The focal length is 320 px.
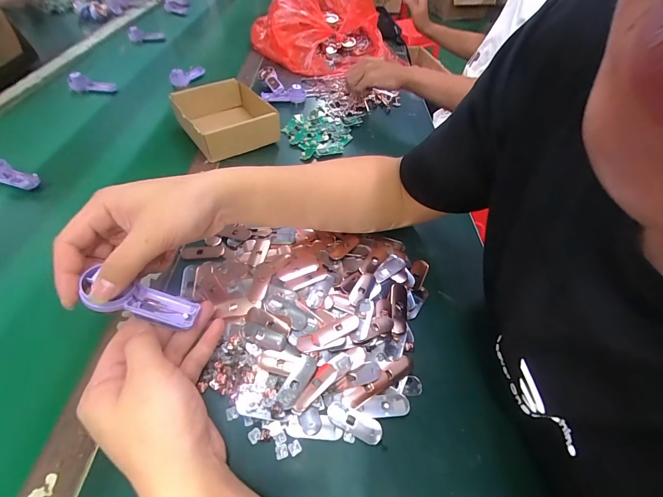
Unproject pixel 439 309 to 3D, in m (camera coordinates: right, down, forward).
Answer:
(0.124, 0.070, 0.369)

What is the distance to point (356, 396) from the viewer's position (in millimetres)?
301

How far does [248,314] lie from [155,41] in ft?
2.908

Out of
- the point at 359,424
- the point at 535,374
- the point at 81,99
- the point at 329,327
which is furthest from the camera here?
the point at 81,99

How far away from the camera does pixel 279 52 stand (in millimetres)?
781

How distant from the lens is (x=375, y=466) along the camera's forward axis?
0.270 meters

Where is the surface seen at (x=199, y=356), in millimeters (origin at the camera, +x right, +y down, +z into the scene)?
(-121, 99, 294)

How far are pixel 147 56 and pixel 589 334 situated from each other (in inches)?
42.72

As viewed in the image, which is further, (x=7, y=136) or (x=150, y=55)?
(x=150, y=55)

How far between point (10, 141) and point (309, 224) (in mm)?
639

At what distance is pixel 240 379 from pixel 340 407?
0.097m

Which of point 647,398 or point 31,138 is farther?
point 31,138

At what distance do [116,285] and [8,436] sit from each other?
41.8 cm

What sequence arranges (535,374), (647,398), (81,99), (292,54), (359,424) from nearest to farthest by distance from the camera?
(647,398) → (535,374) → (359,424) → (81,99) → (292,54)

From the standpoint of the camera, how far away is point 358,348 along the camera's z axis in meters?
0.318

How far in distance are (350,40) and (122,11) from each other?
0.655m

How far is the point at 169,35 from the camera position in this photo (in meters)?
1.060

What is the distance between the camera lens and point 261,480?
0.255 m

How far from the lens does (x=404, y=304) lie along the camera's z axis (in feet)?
1.200

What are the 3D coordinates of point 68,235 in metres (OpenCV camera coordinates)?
(-0.211, -0.011, 0.257)

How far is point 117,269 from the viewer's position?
0.248 metres

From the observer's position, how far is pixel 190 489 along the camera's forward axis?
197 mm

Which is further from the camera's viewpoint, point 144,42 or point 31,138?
point 144,42
